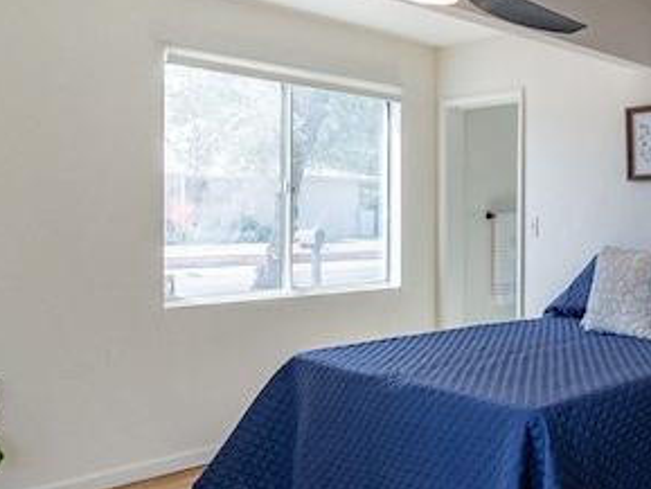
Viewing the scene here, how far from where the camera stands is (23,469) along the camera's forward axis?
10.8 feet

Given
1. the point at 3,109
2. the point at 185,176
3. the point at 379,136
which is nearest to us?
the point at 3,109

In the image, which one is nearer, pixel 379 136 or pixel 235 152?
pixel 235 152

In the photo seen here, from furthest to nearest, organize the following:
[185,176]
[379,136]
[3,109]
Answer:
[379,136]
[185,176]
[3,109]

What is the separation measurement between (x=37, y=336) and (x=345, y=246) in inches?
75.7

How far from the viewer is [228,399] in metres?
3.97

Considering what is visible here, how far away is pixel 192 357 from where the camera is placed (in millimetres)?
3828

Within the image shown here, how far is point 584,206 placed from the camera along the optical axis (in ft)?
13.8

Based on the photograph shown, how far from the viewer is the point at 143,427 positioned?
366 centimetres

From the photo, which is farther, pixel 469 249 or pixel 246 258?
pixel 469 249

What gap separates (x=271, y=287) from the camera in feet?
13.9

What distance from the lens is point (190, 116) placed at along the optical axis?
3.84m

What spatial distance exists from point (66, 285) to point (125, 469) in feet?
3.01

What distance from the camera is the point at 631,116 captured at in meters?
3.95

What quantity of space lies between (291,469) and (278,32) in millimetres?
2402

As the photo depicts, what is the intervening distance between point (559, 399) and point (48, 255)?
2.29 m

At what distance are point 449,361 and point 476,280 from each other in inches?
114

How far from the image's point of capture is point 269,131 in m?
4.16

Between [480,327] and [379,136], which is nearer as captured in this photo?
[480,327]

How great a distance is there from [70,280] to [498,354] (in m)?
1.92

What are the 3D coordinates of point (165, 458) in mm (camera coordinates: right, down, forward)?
(-778, 1041, 3731)

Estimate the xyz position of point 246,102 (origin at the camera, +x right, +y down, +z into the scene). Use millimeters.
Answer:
(-424, -771, 4051)

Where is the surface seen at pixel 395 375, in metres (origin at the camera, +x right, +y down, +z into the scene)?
(0.22, 0.41, 2.38)
